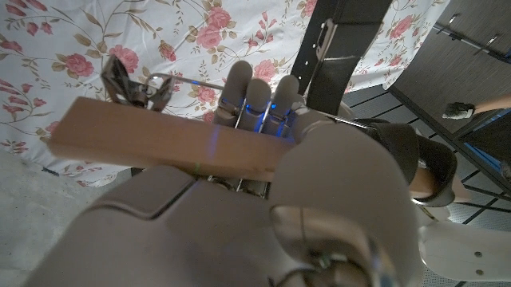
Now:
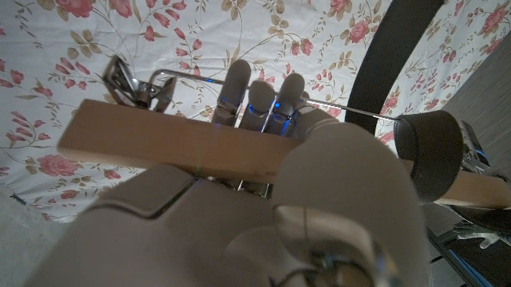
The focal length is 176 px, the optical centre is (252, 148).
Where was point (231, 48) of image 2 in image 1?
out of view
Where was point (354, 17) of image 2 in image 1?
out of view
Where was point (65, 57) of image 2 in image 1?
out of view
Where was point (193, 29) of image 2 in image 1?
out of view
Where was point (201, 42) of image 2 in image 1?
out of view
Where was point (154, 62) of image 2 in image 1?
out of view
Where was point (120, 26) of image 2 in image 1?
out of view
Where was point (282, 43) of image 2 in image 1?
out of view
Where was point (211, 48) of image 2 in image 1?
out of view
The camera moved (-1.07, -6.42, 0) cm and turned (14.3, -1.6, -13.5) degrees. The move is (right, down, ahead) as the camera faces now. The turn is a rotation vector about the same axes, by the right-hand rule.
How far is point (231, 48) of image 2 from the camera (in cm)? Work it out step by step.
Match in image 1: out of view, so can't triangulate
Estimated depth ≈ 40.4 cm
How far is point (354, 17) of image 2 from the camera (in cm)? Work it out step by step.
Match in image 1: out of view, so can't triangulate
Estimated depth ≈ 42.8 cm
